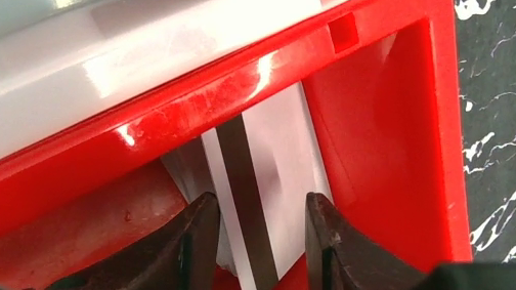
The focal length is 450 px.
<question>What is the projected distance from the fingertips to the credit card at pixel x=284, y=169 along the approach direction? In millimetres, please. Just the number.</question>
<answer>24</answer>
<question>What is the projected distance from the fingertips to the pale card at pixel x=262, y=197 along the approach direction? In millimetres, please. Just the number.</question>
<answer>13</answer>
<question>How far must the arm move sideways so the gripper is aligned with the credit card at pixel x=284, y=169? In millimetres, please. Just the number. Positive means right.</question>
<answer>+9</answer>
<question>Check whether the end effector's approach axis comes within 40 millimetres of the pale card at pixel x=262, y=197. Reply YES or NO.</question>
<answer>YES.</answer>
